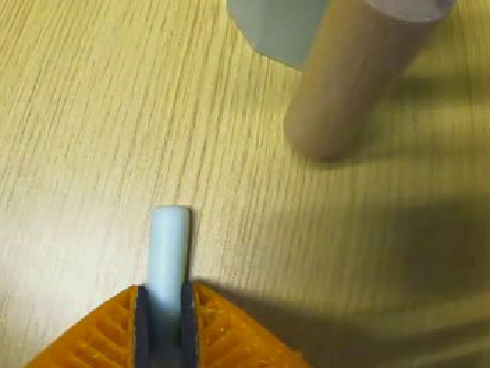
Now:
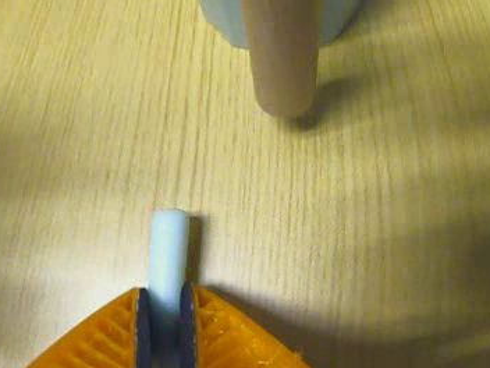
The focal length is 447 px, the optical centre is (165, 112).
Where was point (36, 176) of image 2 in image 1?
[18, 156]
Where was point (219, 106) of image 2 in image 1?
[231, 113]
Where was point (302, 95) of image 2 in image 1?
[341, 141]
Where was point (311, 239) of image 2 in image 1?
[307, 269]
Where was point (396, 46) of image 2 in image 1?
[422, 76]
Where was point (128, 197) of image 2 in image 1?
[119, 201]
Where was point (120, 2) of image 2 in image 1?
out of view
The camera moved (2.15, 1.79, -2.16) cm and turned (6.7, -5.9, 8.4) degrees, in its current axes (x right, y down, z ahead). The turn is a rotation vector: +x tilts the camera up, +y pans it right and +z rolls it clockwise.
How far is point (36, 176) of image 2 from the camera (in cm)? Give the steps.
In image 1: (18, 156)
Lens distortion: too large to triangulate
Depth by eye ≈ 19.6 cm
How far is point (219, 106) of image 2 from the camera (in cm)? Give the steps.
In image 1: (231, 113)
Lens distortion: small
Corrected for the turn = (231, 113) rotated by (-6.7, 5.9, -8.4) degrees = (283, 153)
Disparity in x = 283 - 219 = 64 px
Pixels from centre = 283 - 165 = 118 px
Depth = (focal length * move right - pixels from centre * move ahead) / disparity = (447 * 2.15 - 118 * (-2.16)) / 64 = (961.05 - (-254.88)) / 64 = 1215.93 / 64 = 19.0 cm
